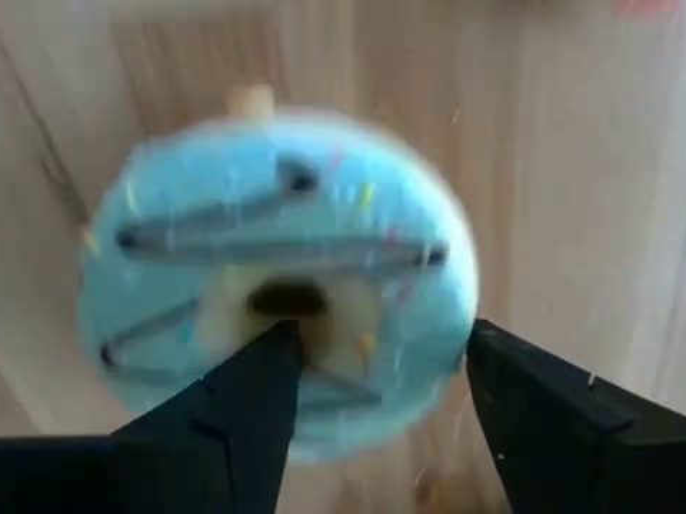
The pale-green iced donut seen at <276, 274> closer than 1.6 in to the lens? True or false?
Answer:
False
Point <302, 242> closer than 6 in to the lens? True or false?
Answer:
True
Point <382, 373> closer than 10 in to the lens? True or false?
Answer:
True
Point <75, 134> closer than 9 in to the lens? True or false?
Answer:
True
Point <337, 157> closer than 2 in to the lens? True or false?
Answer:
False
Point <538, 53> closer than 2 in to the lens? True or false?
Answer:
False
